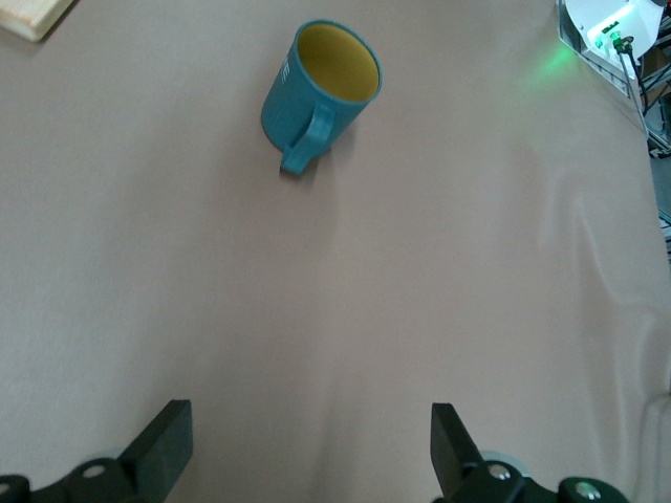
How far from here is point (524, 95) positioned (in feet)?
2.07

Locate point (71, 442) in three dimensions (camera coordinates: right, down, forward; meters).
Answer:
(-0.163, 0.114, 0.246)

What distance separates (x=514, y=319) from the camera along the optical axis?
18.16 inches

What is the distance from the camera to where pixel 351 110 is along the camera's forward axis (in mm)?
322

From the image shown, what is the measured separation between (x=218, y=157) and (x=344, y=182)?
12.4 centimetres

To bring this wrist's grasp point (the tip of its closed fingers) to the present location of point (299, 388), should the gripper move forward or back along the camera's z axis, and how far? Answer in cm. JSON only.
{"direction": "forward", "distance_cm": 15.7}

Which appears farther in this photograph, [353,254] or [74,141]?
[353,254]

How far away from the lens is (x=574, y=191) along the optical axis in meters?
0.61

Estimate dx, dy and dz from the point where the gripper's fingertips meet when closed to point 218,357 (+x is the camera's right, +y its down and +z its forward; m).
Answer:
(-0.079, 0.013, 0.137)

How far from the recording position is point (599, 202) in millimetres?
636

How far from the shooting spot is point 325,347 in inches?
13.50

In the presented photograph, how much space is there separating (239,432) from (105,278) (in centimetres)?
14.5

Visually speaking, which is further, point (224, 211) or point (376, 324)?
point (376, 324)

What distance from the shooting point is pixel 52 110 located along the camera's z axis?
0.984ft

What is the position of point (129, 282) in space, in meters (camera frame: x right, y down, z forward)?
(-0.149, 0.019, 0.288)

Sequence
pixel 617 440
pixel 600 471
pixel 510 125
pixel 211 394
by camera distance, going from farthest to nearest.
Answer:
pixel 510 125 > pixel 617 440 > pixel 600 471 > pixel 211 394

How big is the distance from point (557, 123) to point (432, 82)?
0.26 m

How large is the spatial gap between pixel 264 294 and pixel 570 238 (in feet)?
1.49

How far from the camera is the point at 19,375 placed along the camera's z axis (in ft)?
0.80

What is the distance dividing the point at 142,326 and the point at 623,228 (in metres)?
0.70

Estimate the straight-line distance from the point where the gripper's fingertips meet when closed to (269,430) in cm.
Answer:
15.9

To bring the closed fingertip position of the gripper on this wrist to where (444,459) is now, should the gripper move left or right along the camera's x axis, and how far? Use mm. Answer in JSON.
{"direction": "right", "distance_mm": 44}

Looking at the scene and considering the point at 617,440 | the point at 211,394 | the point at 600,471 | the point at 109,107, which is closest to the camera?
the point at 211,394

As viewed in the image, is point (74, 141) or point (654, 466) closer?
point (74, 141)

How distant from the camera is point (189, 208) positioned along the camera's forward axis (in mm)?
326

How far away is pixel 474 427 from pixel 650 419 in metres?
0.31

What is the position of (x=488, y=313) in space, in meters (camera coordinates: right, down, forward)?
(0.164, 0.064, 0.445)
